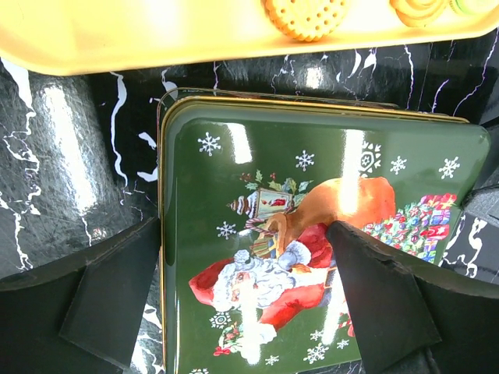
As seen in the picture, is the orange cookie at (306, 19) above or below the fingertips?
above
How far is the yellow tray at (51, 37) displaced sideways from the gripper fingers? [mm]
left 88 millimeters
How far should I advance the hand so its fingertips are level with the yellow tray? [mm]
approximately 57 millimeters
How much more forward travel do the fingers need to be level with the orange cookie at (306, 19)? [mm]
approximately 87 millimeters
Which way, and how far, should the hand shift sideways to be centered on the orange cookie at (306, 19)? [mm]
right 30 millimeters
